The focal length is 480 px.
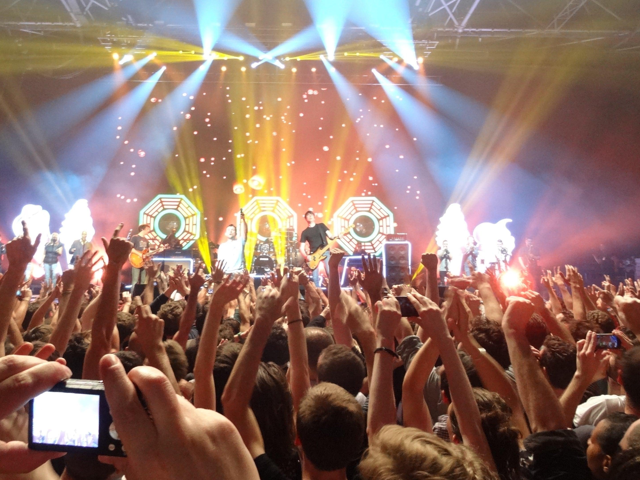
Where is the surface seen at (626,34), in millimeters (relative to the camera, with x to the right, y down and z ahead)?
(6202, -4172, 10105)

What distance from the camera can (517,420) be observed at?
2024 millimetres

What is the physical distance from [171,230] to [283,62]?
525cm

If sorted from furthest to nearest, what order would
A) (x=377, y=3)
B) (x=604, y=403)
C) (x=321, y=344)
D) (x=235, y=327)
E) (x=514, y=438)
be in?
1. (x=377, y=3)
2. (x=235, y=327)
3. (x=321, y=344)
4. (x=604, y=403)
5. (x=514, y=438)

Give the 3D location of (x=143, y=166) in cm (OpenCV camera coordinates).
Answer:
(-470, -196, 1253)

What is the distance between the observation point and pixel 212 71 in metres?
12.4

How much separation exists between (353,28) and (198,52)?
3.98m

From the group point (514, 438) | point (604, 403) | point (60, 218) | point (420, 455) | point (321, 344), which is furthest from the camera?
point (60, 218)

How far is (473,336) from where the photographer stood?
2703 mm

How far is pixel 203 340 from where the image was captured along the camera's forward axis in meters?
1.82

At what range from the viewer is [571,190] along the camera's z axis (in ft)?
38.9

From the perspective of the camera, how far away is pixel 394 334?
2.03 m

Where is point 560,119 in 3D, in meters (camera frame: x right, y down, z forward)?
(5.67, -2.85, 11.69)

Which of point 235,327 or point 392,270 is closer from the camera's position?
point 235,327

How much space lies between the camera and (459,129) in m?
12.9

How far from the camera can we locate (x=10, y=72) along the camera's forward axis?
10681 millimetres

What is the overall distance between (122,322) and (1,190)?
1039 cm

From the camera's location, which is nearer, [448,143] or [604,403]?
[604,403]

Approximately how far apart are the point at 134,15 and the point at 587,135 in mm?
10485

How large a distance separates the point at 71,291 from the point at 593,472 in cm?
233

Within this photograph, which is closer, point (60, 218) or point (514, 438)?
point (514, 438)

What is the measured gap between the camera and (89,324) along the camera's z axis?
3.47 meters

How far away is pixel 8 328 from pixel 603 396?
109 inches
